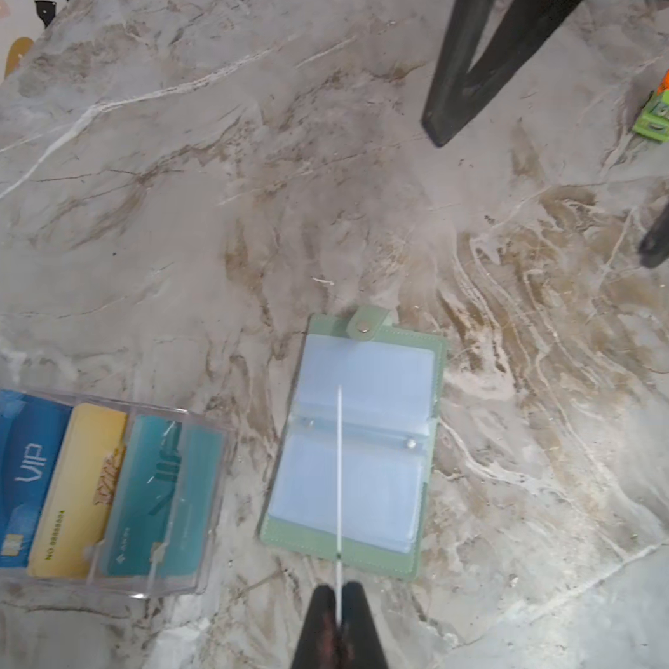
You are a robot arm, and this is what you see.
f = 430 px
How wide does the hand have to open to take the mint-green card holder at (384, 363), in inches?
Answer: 4.0 inches.
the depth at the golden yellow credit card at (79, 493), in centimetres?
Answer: 25.3 centimetres.
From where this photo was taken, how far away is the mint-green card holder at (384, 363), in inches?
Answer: 12.3 inches.
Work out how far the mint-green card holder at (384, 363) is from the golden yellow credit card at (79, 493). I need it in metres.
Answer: 0.208 metres.
